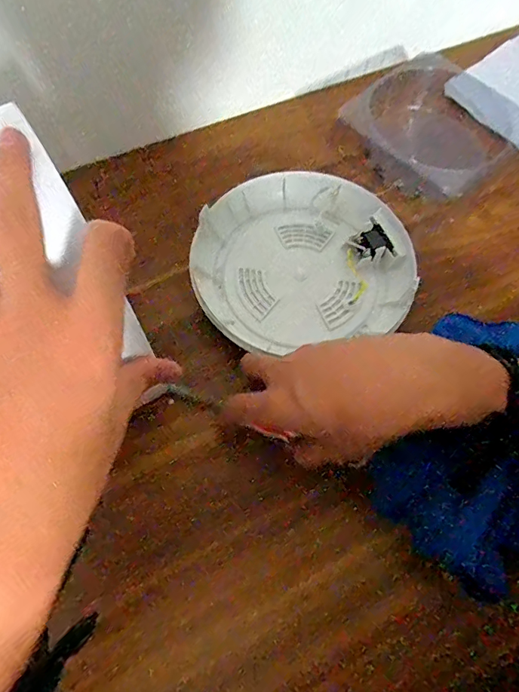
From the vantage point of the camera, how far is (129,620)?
1.070 feet

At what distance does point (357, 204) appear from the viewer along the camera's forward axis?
44.2 cm

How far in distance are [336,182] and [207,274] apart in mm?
161

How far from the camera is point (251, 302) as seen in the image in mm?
419

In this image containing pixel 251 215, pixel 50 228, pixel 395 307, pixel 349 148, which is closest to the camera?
pixel 50 228

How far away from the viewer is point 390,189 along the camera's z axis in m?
0.50

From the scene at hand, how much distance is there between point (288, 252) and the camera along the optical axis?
0.45 metres

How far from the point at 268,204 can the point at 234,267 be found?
8.2cm

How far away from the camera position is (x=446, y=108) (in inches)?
21.31

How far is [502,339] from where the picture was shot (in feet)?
1.28

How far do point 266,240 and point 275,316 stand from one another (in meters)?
0.09

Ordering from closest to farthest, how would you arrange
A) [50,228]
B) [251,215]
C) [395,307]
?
[50,228]
[395,307]
[251,215]

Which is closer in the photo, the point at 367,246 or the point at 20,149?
the point at 20,149

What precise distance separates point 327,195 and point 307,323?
0.14m

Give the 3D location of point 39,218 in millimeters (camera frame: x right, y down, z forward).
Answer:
(-105, -61, 211)

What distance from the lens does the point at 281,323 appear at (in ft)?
1.35

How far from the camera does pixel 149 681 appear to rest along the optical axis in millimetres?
309

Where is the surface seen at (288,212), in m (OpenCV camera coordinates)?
(0.030, -0.138, 0.460)

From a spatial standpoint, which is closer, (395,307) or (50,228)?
(50,228)

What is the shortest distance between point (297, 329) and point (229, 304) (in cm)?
6.8

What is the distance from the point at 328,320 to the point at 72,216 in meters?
0.26

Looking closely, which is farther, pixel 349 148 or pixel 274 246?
pixel 349 148

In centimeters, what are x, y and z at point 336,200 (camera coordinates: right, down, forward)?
(7.7, -14.7, 44.9)
